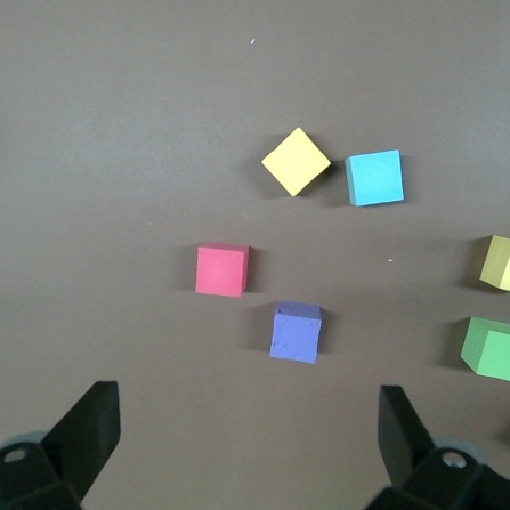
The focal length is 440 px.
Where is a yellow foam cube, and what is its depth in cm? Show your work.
Pixel: (294, 162)
Opposite edges: (277, 178), (314, 145)
Size in pixels = √((314 - 277)² + (178 - 145)²) = 50 px
True size ≈ 6.1 cm
Depth = focal length · true size / size in pixels = 440 · 6.1 / 50 = 53.7 cm
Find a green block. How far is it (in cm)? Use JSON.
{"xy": [495, 350], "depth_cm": 56.1}
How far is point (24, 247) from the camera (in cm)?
63.4
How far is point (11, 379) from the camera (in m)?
0.66
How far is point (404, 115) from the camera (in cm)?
58.6
